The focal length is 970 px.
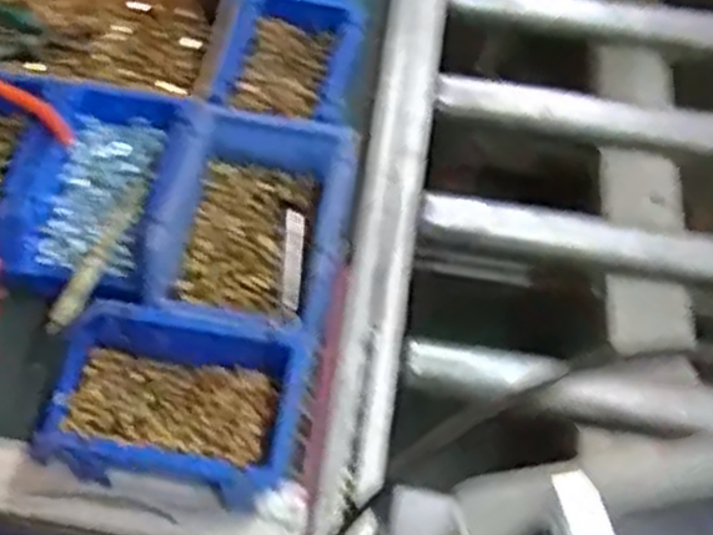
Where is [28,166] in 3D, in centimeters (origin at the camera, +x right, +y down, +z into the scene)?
(-23.9, -7.4, 69.6)

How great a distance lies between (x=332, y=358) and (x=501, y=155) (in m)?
0.67

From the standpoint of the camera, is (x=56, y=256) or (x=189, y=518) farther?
(x=56, y=256)

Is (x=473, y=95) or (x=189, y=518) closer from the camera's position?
(x=189, y=518)

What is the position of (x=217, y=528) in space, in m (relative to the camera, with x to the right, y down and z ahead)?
(-0.088, 0.166, 0.626)

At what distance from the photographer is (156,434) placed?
622 mm

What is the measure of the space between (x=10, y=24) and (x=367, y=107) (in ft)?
1.07

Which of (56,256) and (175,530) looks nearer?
(175,530)

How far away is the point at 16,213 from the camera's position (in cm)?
66.2

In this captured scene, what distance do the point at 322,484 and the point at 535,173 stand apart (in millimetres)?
767

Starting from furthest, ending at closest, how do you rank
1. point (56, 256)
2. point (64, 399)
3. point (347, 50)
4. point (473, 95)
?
point (473, 95)
point (347, 50)
point (56, 256)
point (64, 399)

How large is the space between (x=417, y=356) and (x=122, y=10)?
16.43 inches

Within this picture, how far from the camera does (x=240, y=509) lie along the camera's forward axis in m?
0.63

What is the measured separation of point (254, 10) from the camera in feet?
2.65

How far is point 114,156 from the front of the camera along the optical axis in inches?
29.16

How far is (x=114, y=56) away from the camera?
2.697ft

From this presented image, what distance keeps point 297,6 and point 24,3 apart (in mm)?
247

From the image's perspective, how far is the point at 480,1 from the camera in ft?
3.27

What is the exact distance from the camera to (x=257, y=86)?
0.79 meters

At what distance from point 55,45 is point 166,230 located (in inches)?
10.00

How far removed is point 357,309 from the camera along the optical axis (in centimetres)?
74.4

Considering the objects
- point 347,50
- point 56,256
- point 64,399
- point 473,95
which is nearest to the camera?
point 64,399

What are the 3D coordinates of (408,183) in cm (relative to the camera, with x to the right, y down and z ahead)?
(4.5, -7.2, 82.9)
